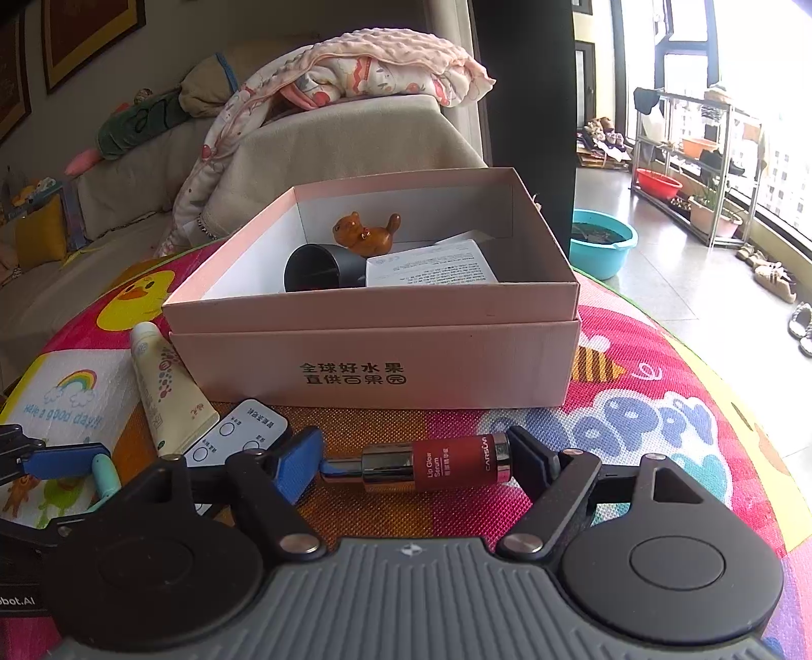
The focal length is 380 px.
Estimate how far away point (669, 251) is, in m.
1.390
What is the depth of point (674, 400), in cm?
16.7
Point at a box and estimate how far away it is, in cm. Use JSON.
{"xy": [500, 344], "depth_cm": 14.9}
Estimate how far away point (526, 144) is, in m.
0.815
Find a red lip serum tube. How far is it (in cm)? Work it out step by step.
Location: (469, 461)
Endpoints: (413, 442), (417, 491)
Apparent size = √((417 - 413)² + (491 - 442)²) = 49 px
Physical size ≈ 1.6 cm
Distance from the camera = focal length × physical size / apparent size = 380 × 1.6 / 49 = 12.4 cm
